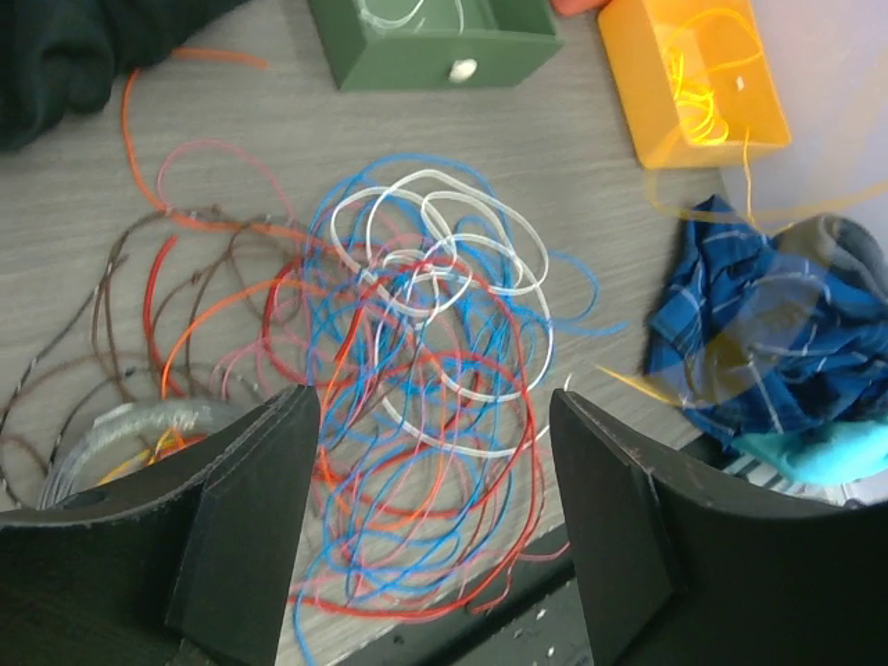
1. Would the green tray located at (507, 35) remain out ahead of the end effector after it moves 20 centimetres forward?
Yes
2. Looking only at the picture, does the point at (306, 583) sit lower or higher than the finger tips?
Lower
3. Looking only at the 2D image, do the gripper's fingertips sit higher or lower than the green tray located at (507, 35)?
Lower
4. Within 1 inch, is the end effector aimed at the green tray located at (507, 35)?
No
